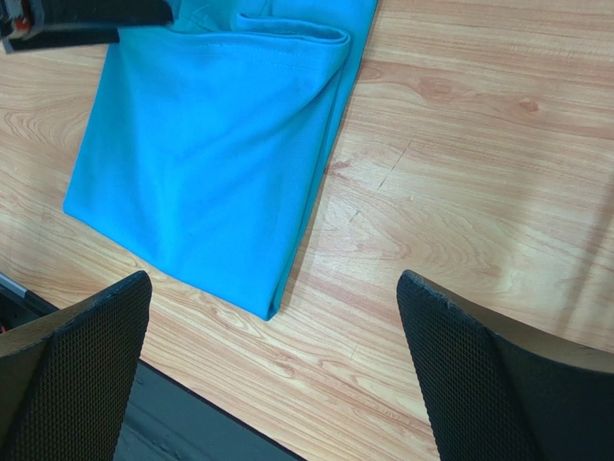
To grasp the cloth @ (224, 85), the jaws have to slide left.
The approach depth from the fingertips to the cloth is about 0.179 m.
